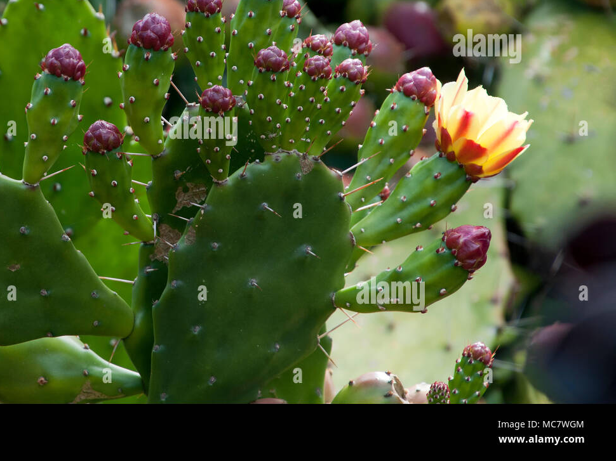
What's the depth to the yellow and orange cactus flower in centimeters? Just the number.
65.1
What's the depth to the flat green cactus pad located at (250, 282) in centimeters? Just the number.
65.6
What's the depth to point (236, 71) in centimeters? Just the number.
68.4
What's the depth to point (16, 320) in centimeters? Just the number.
65.3
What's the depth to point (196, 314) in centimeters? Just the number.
65.7
